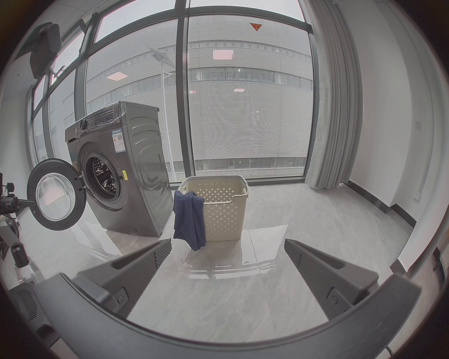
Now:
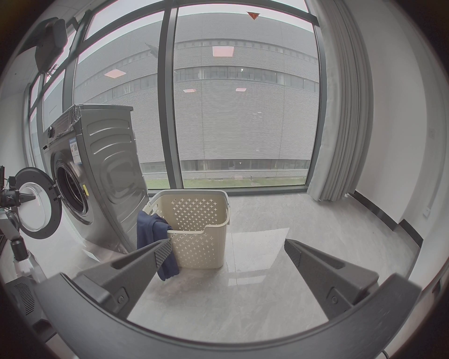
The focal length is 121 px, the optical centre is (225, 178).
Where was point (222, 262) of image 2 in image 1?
[240, 234]
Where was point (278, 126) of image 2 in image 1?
[278, 124]
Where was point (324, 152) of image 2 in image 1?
[318, 146]
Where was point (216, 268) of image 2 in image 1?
[235, 239]
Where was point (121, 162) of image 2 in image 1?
[152, 154]
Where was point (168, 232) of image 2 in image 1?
[203, 203]
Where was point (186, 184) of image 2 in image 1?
hidden
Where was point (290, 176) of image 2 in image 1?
[290, 168]
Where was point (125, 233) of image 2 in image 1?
[155, 215]
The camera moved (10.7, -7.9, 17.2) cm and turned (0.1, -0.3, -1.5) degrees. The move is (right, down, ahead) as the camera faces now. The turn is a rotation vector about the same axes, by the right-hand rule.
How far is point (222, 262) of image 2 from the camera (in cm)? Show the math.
Match in image 1: (240, 234)
Lens distortion: too large to triangulate
Depth by eye ≈ 53.3 cm
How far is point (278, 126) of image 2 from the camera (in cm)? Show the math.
Match in image 1: (278, 124)
Lens distortion: too large to triangulate
Depth by eye ≈ 103.9 cm
